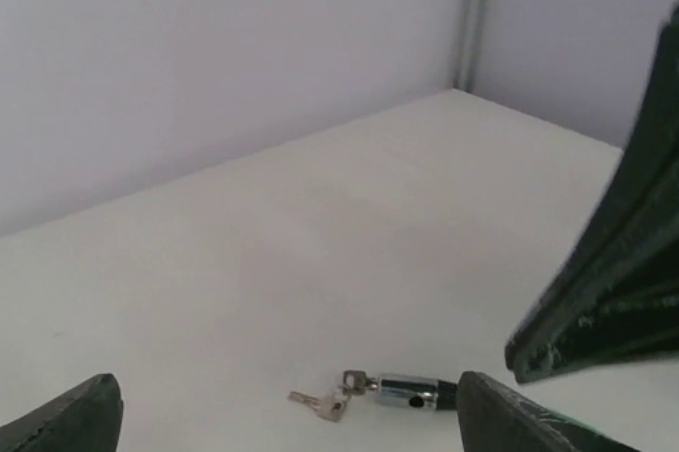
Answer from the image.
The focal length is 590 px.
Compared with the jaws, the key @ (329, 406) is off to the right.
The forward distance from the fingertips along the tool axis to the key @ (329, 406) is 0.125 metres.
